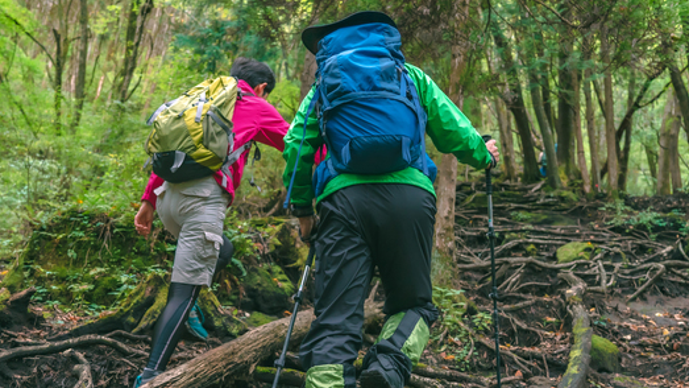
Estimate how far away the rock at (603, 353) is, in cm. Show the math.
Endpoints: (599, 336), (599, 371)
Physical size ≈ 31.5 cm
Size in pixels = 371 - 336 = 35 px
Focal length ≈ 510 px
Distance from the camera = focal length * physical size / size in pixels = 510 * 31.5 / 35 = 459.0 cm
